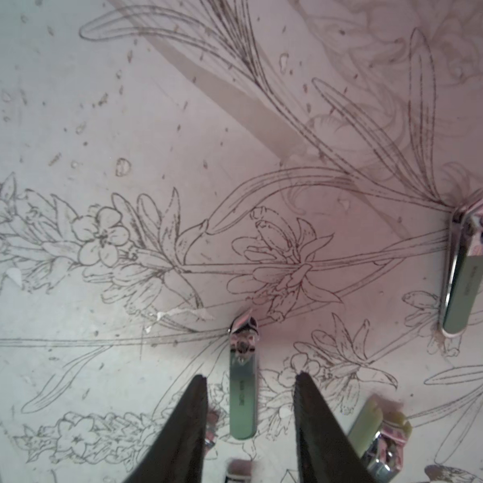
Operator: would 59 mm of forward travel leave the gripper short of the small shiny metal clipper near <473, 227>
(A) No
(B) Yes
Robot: (A)
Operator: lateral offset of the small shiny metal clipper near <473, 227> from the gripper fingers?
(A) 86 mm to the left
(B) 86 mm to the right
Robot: (B)
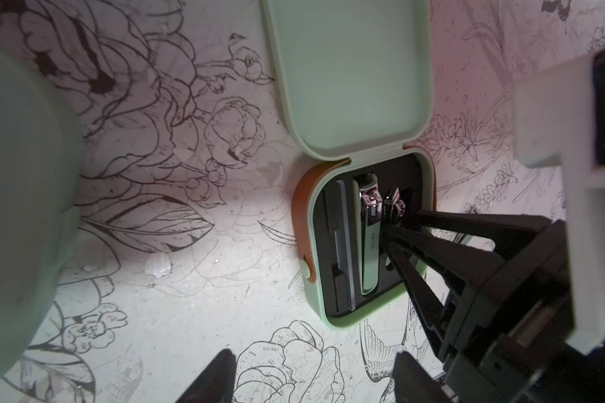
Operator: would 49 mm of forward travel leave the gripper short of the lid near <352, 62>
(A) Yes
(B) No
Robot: (A)
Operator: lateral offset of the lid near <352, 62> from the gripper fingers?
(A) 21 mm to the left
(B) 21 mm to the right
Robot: (B)
